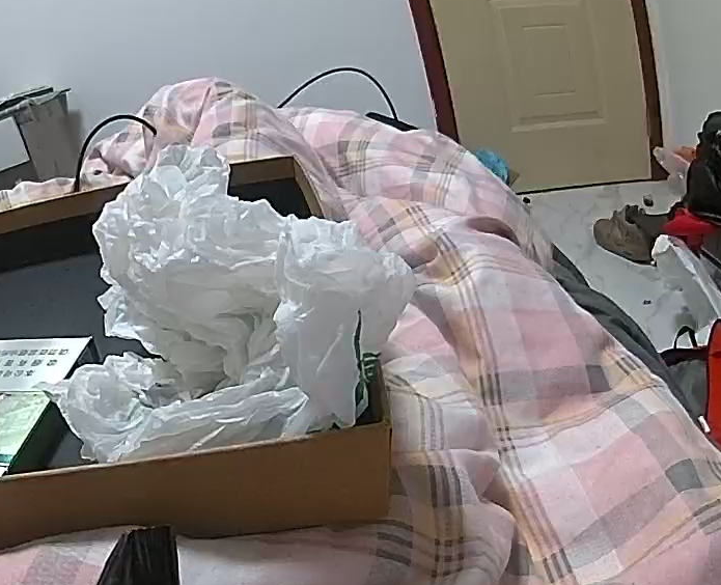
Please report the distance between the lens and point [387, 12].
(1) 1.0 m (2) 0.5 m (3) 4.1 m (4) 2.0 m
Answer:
(4)
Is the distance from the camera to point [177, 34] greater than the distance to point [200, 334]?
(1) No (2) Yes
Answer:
(2)
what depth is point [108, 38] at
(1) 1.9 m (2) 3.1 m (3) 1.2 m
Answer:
(1)
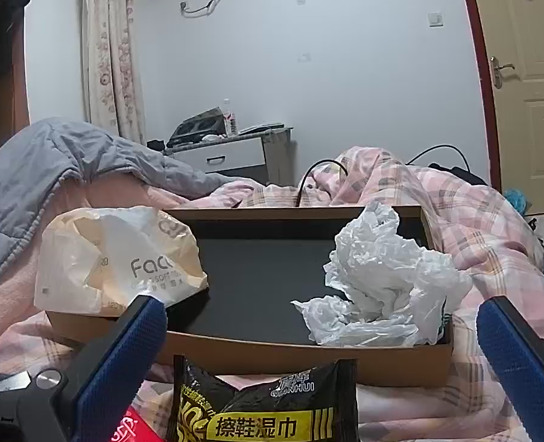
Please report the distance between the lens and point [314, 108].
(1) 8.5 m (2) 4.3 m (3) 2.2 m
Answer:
(3)
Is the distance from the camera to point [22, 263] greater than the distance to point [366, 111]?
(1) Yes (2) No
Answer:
(2)
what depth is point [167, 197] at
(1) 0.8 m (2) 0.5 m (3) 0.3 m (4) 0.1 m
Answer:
(1)
